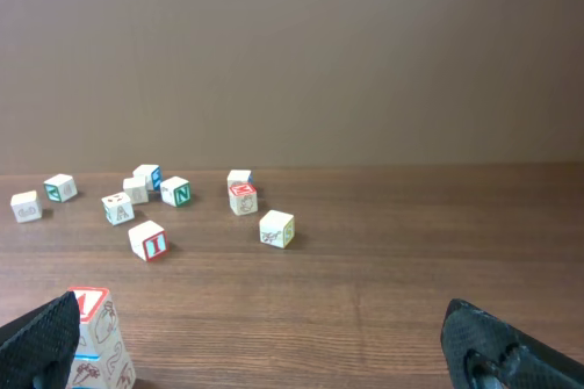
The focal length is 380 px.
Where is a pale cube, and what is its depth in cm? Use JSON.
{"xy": [279, 221], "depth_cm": 43.1}
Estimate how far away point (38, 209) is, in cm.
52.2
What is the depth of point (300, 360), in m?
0.30
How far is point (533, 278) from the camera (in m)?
0.37
